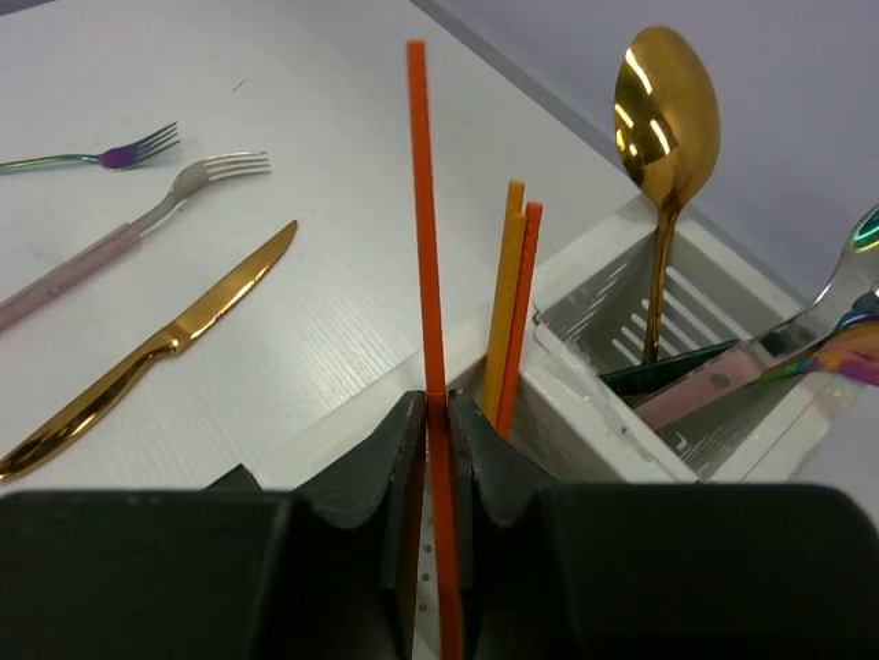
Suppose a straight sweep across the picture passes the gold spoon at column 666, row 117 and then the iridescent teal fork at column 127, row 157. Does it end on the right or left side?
Left.
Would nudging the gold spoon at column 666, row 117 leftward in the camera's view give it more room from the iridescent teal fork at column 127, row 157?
No.
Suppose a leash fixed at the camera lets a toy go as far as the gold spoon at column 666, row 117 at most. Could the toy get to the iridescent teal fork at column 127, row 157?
No.
